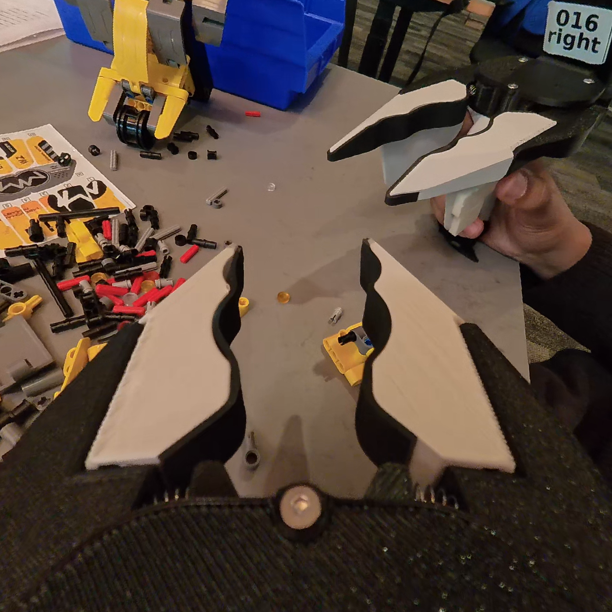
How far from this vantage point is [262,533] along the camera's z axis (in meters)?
0.051

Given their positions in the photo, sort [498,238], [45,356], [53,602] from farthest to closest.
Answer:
[498,238]
[45,356]
[53,602]

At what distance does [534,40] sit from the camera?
5.494ft

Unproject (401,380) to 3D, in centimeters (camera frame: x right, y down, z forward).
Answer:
(2.1, 1.6, 7.8)

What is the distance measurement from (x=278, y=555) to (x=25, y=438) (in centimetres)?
5.2

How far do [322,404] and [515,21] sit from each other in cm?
235.8

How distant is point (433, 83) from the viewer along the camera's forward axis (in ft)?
0.704

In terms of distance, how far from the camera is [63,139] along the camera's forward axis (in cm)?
28.0

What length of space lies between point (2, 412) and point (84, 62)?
15.15 inches

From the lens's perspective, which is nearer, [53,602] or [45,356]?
[53,602]

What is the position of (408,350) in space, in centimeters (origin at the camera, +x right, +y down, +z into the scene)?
(2.5, 1.0, 8.6)

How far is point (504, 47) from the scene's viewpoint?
1.690m

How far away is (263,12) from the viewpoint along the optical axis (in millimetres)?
307

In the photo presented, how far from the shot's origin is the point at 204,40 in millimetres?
254

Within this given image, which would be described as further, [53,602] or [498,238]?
[498,238]

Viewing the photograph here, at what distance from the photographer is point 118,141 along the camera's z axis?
0.292 m

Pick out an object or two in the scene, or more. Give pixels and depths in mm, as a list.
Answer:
- tiny amber round stud (283,296): 228 mm
- small yellow assembly (345,352): 208 mm
- blue bin (272,13): 306 mm
- grey table (295,158): 330 mm

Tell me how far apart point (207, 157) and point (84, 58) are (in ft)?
0.714
